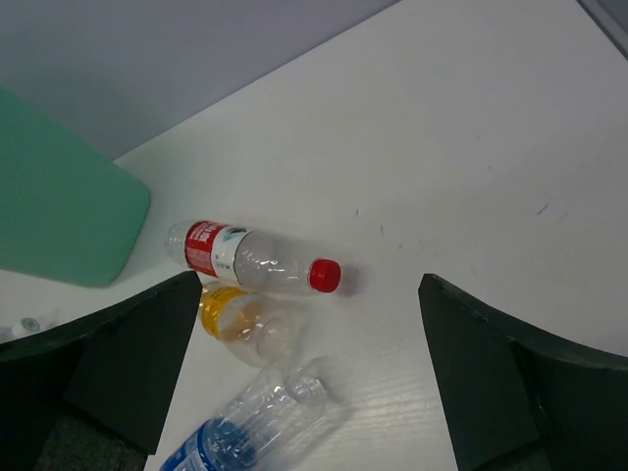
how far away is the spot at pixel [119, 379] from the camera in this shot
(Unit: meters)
0.093 m
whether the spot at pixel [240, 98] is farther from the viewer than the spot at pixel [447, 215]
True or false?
True
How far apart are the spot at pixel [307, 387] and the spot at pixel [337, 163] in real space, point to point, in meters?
0.252 m
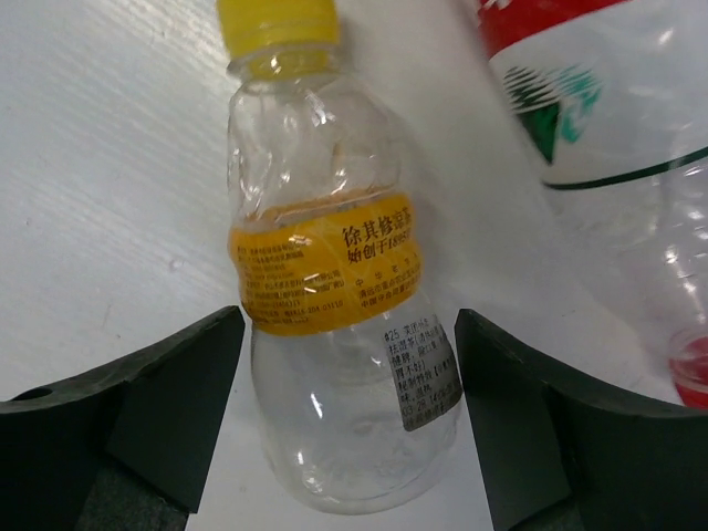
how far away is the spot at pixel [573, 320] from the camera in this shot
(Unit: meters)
0.173 m
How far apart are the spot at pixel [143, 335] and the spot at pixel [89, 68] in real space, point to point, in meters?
0.098 m
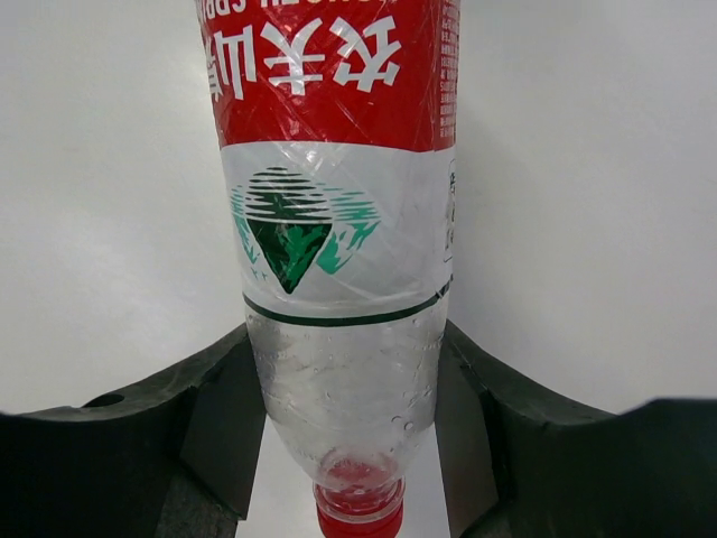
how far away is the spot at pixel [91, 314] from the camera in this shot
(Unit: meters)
0.247 m
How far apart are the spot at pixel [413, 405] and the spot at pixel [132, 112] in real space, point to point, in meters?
0.227 m
